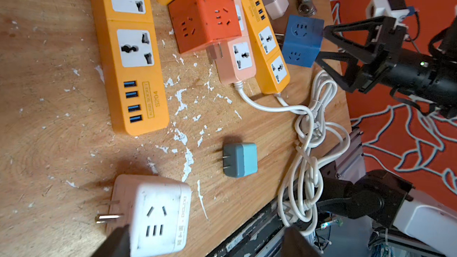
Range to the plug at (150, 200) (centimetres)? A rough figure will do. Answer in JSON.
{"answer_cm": 20}
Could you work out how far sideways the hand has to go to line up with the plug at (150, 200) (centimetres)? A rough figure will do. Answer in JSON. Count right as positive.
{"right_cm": -4}
